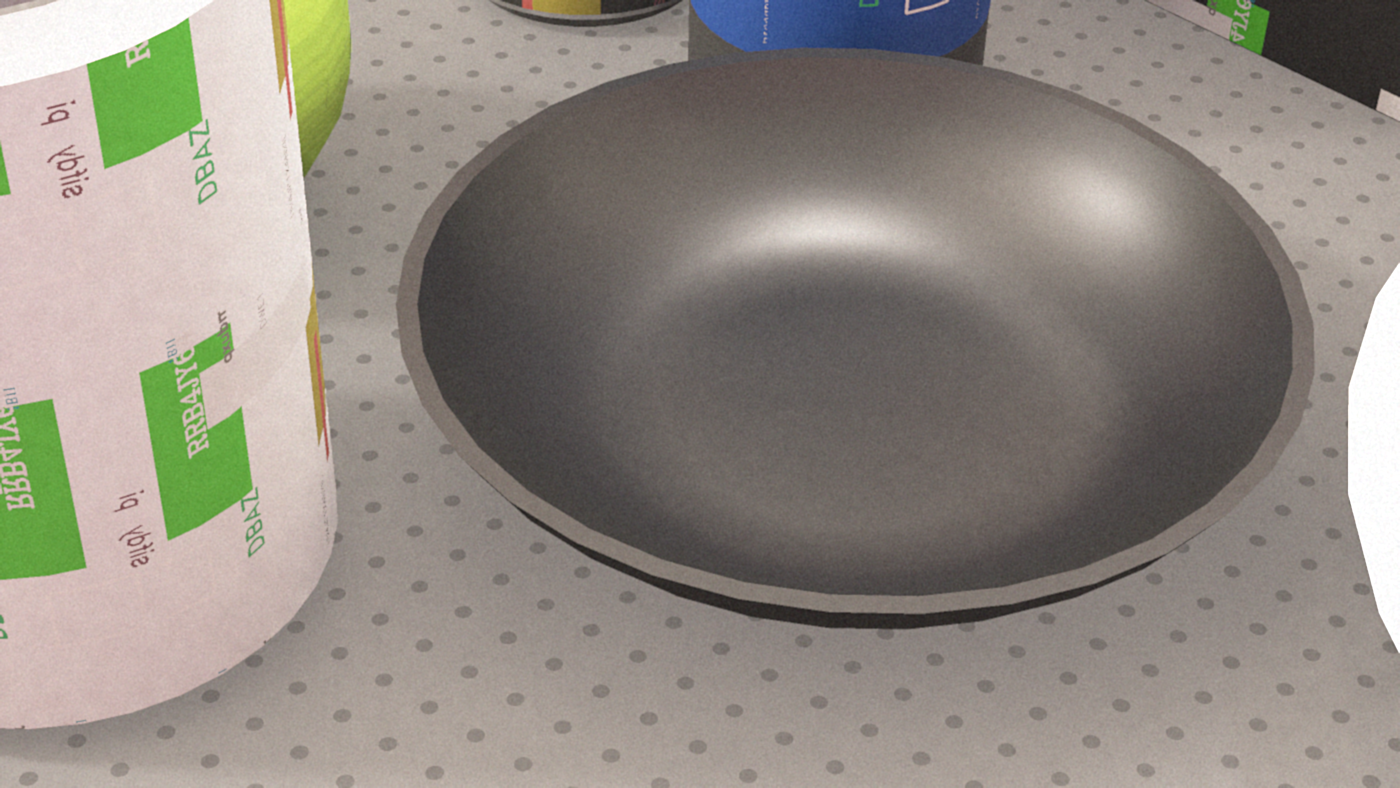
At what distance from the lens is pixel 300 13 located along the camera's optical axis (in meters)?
0.36

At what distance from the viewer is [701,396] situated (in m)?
0.36

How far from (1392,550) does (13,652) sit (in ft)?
0.58

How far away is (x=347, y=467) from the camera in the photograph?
13.79 inches

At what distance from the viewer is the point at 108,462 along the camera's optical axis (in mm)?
279

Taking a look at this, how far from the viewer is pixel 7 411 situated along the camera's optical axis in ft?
0.88

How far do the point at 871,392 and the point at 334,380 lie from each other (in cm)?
8.2

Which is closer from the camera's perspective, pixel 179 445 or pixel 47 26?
pixel 47 26

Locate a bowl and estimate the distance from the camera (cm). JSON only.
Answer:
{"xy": [855, 335], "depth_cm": 37.0}

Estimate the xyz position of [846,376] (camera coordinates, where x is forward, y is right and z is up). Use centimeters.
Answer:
(36.2, 2.2, 0.3)

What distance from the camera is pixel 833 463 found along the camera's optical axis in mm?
347

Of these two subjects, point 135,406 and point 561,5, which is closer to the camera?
point 135,406

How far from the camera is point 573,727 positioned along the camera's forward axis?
0.31m

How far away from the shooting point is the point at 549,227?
37.1 cm

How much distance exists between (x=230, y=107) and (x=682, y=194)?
5.02 inches

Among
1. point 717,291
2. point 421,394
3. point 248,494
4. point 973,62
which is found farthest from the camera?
point 973,62

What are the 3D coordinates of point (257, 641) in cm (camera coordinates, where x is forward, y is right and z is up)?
(31.3, -5.8, -3.2)

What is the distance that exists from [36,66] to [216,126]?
0.083 ft
